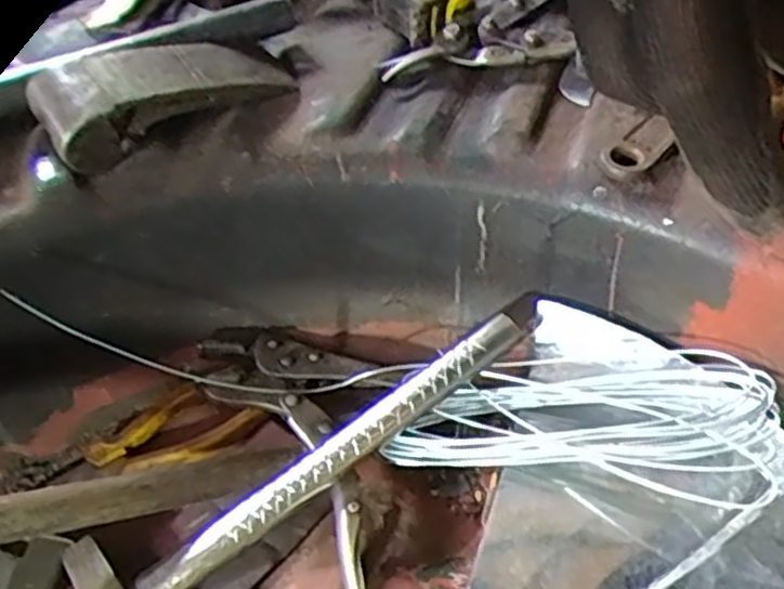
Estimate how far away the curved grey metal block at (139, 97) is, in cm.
51.4
